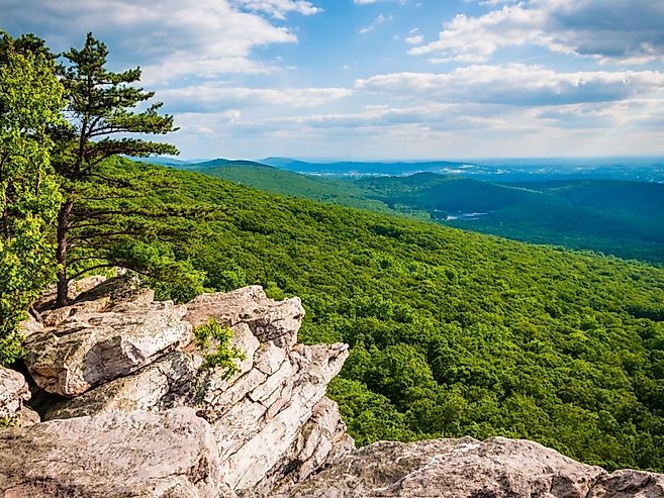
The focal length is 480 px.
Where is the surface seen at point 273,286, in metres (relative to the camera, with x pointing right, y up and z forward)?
(-5.09, -3.25, 41.83)

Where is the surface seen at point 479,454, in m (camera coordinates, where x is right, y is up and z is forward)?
(4.13, -5.75, 13.62)

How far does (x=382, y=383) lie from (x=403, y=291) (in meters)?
18.0

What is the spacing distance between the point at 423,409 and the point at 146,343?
21975mm

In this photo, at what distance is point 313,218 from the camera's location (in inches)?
2819

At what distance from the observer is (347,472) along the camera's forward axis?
14.9 metres

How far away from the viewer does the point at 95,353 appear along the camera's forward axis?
45.0ft

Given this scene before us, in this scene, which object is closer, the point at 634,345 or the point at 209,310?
the point at 209,310

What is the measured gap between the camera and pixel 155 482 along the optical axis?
8500 millimetres

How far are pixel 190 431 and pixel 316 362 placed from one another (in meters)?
11.5

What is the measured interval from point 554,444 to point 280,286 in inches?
974

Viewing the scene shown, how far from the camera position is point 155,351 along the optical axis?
14.6 meters

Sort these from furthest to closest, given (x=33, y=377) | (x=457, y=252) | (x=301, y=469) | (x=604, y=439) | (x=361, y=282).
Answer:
(x=457, y=252)
(x=361, y=282)
(x=604, y=439)
(x=301, y=469)
(x=33, y=377)

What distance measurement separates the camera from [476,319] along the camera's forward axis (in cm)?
4831

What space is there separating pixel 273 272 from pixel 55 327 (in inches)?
1204

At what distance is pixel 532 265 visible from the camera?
246 ft

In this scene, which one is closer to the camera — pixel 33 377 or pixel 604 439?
pixel 33 377

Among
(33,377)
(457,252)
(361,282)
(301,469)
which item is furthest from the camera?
(457,252)

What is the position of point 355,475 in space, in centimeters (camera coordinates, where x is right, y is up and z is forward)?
(69, -674, 1442)

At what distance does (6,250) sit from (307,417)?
1163 centimetres

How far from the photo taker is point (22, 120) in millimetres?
14588

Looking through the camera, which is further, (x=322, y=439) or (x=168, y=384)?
(x=322, y=439)

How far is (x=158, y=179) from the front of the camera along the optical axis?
1999 centimetres
